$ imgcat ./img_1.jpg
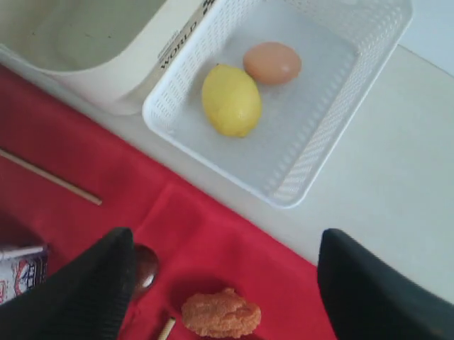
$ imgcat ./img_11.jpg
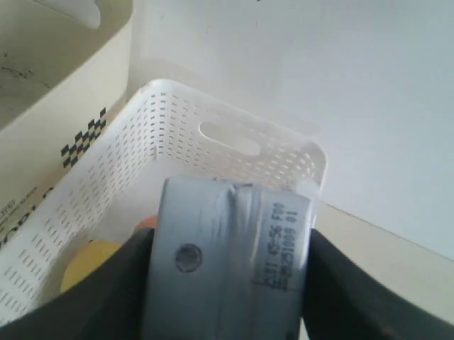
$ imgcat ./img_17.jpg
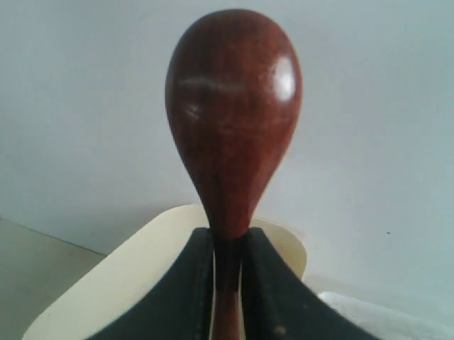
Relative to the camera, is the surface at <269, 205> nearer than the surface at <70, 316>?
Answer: no
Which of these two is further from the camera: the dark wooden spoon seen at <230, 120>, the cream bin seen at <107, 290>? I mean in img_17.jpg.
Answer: cream bin
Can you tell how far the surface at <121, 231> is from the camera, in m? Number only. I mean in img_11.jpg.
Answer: 0.275
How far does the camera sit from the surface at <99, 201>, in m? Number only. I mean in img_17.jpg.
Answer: 0.513
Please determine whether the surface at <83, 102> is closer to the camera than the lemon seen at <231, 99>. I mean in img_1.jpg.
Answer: no
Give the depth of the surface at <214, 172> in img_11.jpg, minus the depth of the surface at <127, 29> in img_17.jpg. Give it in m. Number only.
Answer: -0.057
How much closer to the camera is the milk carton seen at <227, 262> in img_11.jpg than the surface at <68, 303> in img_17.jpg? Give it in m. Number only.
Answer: 0.212
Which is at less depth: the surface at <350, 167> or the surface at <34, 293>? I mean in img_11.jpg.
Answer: surface at <34, 293>
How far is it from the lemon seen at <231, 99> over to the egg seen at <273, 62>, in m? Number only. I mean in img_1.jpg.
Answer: 0.059
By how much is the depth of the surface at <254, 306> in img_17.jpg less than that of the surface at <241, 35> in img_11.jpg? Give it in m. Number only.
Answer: 0.156
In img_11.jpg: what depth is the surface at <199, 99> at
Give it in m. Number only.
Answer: 0.266
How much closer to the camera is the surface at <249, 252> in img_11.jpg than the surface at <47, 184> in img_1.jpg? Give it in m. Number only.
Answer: 0.257
